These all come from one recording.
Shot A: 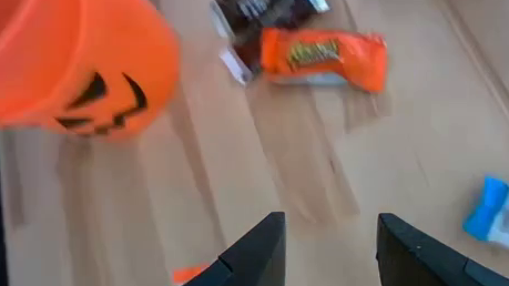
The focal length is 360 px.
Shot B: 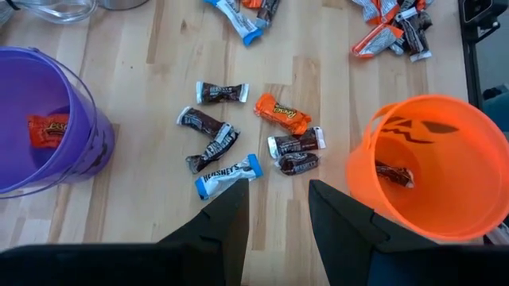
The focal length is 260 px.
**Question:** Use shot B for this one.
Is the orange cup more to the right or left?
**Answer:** right

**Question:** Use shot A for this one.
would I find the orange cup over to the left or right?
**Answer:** left

